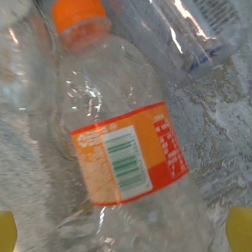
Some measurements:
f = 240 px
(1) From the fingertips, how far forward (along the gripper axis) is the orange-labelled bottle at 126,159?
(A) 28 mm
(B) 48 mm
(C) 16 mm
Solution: (A)
